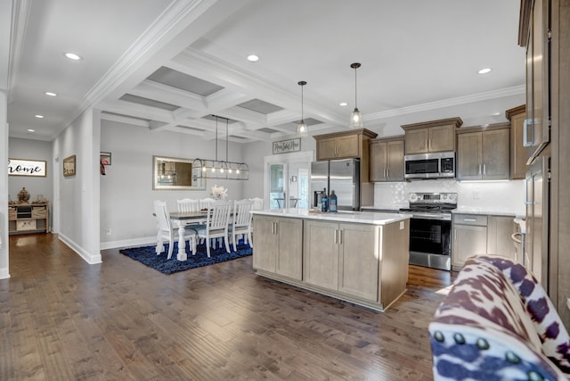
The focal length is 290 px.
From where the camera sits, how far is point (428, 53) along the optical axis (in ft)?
10.3

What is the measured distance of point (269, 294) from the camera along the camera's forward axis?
10.8 feet

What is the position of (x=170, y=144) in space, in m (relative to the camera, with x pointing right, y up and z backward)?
(-2.65, 1.07, -6.75)

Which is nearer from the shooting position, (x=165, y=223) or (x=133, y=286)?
(x=133, y=286)

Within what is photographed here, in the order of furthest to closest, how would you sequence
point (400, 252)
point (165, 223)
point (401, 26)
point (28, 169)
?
point (28, 169)
point (165, 223)
point (400, 252)
point (401, 26)

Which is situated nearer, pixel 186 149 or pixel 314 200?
pixel 314 200

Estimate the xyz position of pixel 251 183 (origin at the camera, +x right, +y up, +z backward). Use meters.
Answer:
(-0.92, 0.20, -8.00)

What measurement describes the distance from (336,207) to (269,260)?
1.09 meters

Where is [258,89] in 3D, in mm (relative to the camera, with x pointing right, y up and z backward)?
(-352, 1347, -3895)

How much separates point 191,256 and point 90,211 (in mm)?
1729

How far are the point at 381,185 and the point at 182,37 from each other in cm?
415

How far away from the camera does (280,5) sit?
2373 millimetres

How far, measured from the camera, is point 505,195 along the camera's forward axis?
425 centimetres

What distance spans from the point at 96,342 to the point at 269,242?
202cm

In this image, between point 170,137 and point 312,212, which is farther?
point 170,137

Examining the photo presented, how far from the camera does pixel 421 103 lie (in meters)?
4.85

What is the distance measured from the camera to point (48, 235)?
7.18 m

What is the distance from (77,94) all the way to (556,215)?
5.38 meters

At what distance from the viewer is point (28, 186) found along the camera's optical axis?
7551 millimetres

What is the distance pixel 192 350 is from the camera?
2.15m

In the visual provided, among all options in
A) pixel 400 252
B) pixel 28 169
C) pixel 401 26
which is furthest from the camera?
pixel 28 169

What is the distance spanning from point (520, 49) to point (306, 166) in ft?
14.4

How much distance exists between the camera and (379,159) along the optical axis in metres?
5.21
